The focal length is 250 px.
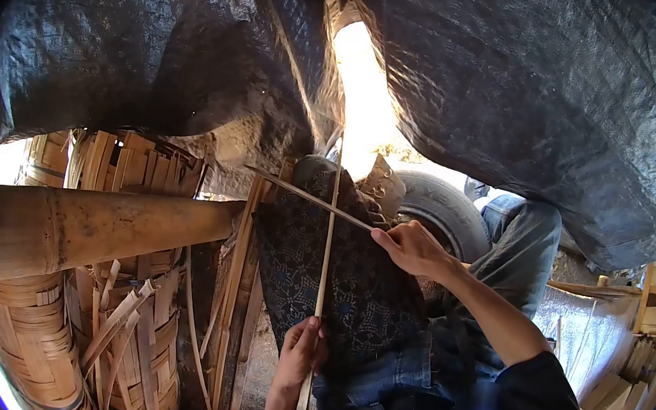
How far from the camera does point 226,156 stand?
669mm

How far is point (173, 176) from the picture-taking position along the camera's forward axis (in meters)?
0.371

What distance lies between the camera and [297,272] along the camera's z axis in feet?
1.231

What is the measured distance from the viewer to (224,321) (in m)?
0.498

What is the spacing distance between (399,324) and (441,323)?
103 millimetres

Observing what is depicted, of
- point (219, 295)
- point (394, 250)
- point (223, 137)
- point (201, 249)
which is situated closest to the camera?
point (394, 250)

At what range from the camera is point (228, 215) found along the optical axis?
44.3 cm

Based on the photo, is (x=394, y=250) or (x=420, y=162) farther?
(x=420, y=162)

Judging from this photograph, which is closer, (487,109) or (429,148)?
(487,109)

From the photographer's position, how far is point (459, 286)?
0.314 meters

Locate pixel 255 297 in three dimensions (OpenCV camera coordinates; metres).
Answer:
(-0.160, 0.204, 0.502)

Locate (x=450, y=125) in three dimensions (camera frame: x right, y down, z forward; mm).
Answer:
(204, -133, 364)

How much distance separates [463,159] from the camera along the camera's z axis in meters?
0.450

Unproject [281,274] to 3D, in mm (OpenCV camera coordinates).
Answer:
(-76, 113, 386)

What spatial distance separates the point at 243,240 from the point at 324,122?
334 millimetres

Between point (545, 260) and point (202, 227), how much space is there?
2.088 feet

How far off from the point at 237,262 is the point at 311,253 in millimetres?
209

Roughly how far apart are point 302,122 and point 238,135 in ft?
0.726

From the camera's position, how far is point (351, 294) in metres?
0.347

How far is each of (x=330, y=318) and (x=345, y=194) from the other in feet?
0.683

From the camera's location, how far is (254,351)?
0.499 m

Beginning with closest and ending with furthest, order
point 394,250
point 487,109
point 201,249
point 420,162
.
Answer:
point 487,109, point 394,250, point 201,249, point 420,162
